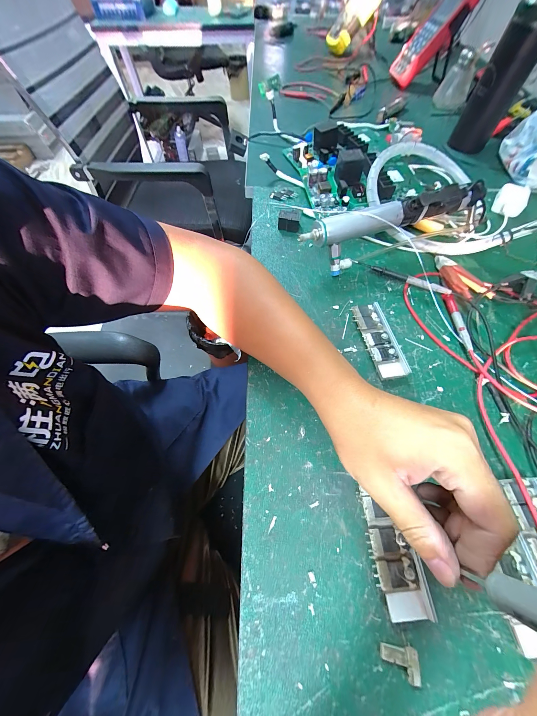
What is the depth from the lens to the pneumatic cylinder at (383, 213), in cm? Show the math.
Edge pixels: (298, 239), (486, 191)
Real size parallel to the image plane ≈ 24.7 cm
Size in pixels = √((486 - 298)² + (239 - 191)²) = 194 px
Focal length ≈ 250 px
Depth = focal length × real size / size in pixels = 250 × 24.7 / 194 = 31.8 cm
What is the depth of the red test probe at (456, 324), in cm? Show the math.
Edge pixels: (446, 294), (471, 353)
Real size parallel to the image plane ≈ 7.7 cm
Size in pixels = √((471 - 446)² + (353 - 294)²) = 64 px
Depth = focal length × real size / size in pixels = 250 × 7.7 / 64 = 30.1 cm
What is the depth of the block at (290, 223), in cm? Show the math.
Edge pixels: (292, 209), (292, 233)
Real size parallel to the image plane ≈ 3.7 cm
Size in pixels = 233 - 209 = 24 px
Depth = focal length × real size / size in pixels = 250 × 3.7 / 24 = 38.5 cm
